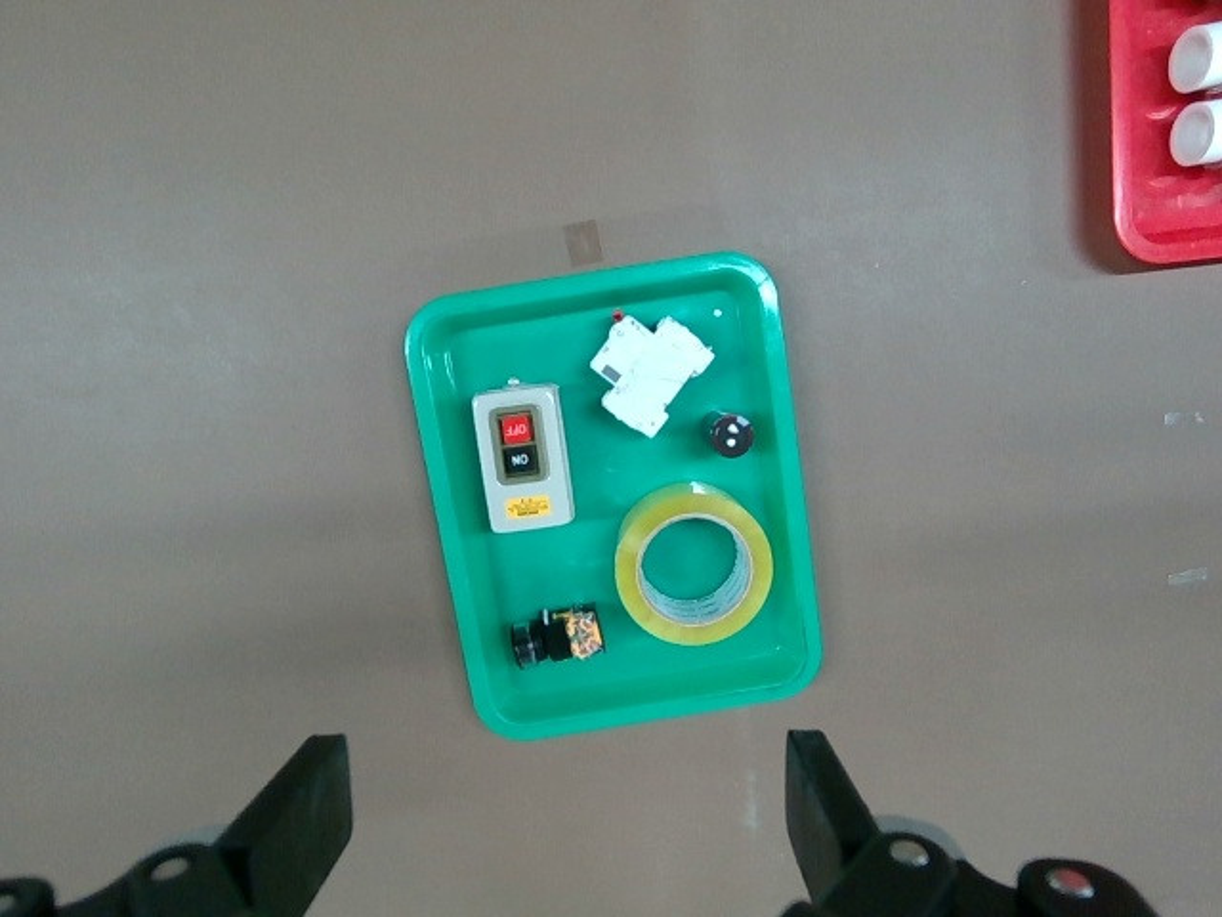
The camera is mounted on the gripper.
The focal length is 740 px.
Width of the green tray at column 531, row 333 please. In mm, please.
261 mm

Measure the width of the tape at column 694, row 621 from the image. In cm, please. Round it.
12 cm

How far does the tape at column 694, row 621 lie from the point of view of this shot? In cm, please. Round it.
53 cm

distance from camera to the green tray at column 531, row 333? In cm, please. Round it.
54 cm

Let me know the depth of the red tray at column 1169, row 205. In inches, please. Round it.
21 in

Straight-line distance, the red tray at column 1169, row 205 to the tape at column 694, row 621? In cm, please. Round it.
47 cm

